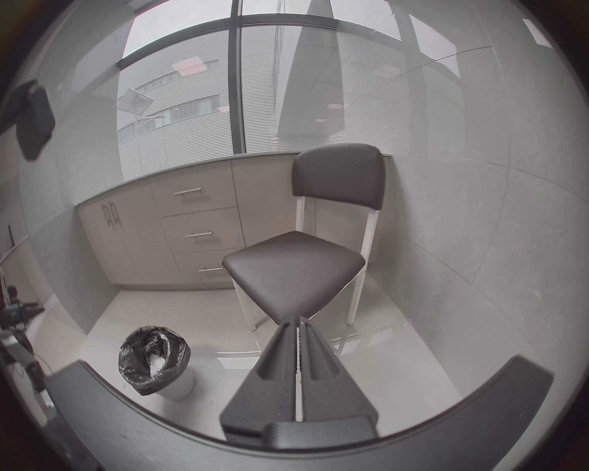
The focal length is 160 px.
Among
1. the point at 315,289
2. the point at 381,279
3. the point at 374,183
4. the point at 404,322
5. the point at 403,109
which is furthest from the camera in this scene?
the point at 381,279

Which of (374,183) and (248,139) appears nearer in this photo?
(374,183)

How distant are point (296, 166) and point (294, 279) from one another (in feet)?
1.527

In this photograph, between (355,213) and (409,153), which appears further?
(355,213)

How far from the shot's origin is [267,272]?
44.8cm

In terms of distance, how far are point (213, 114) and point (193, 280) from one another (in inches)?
47.67

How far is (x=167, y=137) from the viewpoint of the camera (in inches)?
36.60

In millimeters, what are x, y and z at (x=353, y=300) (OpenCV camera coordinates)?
(258, 287, 652)

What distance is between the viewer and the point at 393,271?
2.709ft

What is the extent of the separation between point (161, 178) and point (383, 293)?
1407 mm

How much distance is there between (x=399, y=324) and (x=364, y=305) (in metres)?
0.227

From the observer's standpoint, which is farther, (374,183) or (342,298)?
(342,298)

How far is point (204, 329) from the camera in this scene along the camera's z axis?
70.0 centimetres

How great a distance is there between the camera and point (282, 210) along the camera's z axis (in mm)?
768

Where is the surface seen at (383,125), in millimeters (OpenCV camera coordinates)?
(482, -595, 688)

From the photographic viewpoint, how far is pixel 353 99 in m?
0.862

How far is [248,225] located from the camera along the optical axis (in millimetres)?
774

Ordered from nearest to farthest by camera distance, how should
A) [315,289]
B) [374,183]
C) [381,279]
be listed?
[315,289] → [374,183] → [381,279]

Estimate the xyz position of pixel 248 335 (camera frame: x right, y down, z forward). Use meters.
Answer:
(-0.234, 0.500, 0.691)

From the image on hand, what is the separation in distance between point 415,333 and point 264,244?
887 millimetres

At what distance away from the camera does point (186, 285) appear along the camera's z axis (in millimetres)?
940

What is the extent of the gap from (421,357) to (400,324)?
214 mm

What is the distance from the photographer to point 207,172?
0.634 meters
